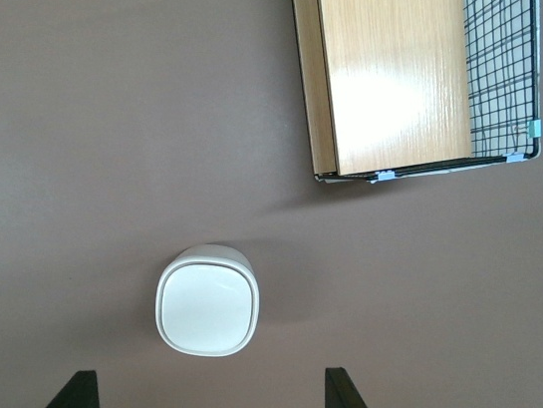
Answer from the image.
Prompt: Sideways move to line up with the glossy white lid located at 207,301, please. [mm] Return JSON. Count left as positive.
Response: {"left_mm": 34}

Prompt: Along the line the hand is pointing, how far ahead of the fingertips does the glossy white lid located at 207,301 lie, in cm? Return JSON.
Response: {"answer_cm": 33.7}

